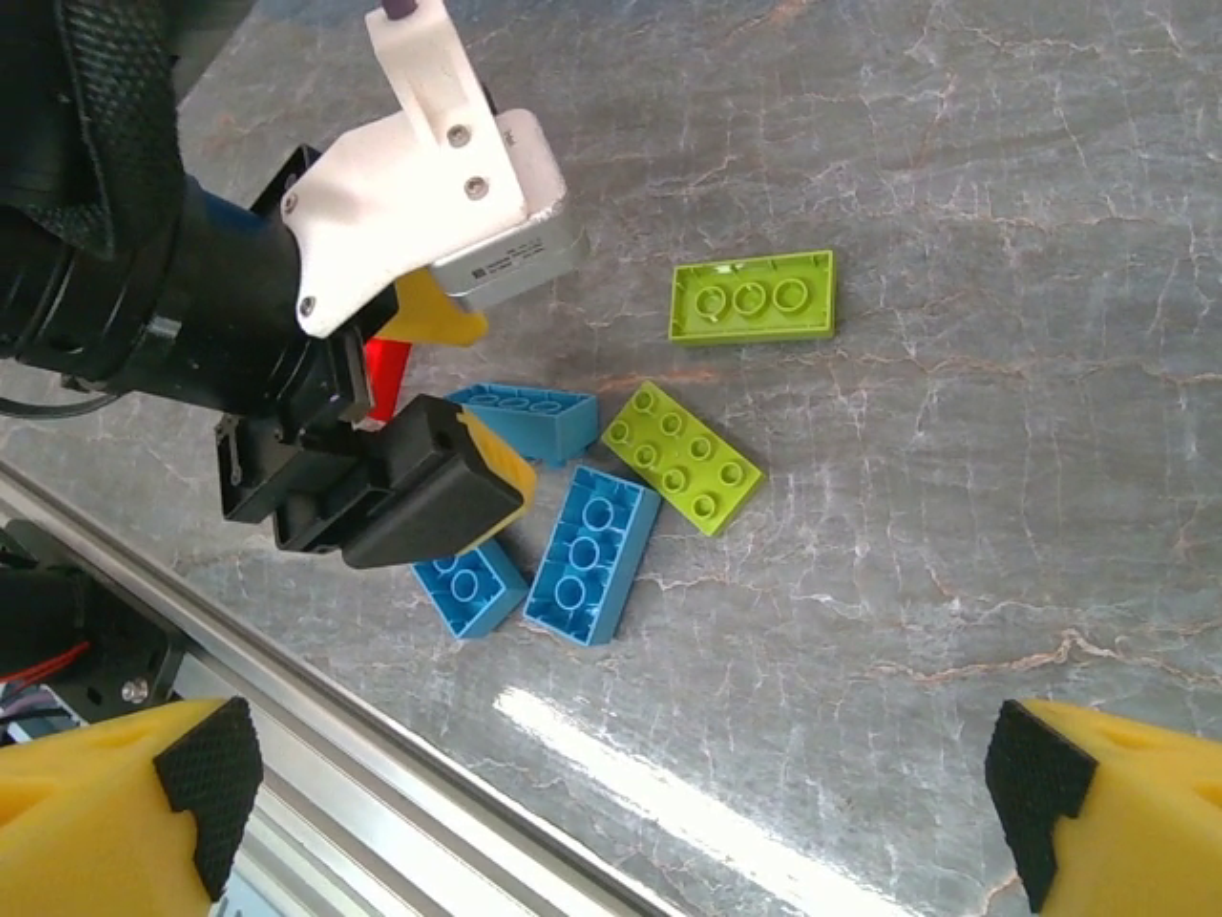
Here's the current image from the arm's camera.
Input: 20 mm of clearance, enough for the lime green brick at x=655, y=434? Write 1 for yes and 0 for no.
Output: 0
Input: 84 mm of clearance, enough for the light blue lego at x=587, y=572? Write 1 for yes and 0 for no.
Output: 1
Input: What length does the light blue lego at x=587, y=572 have (mm)?
Output: 63
